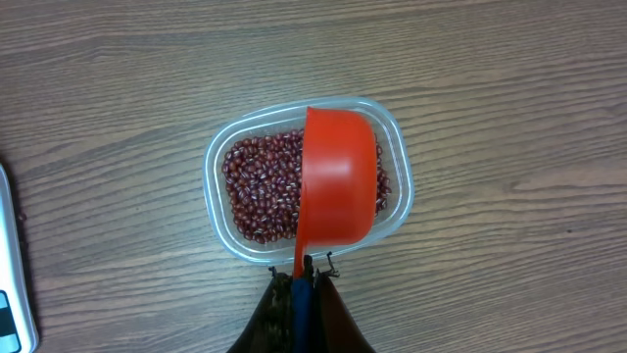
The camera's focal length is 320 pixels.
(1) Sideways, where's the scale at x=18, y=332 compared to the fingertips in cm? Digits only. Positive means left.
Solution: +24.7
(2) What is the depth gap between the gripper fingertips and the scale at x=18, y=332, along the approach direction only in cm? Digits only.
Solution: 11.3
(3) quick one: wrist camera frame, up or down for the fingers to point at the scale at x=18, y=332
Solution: down
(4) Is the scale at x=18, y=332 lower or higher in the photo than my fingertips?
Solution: lower
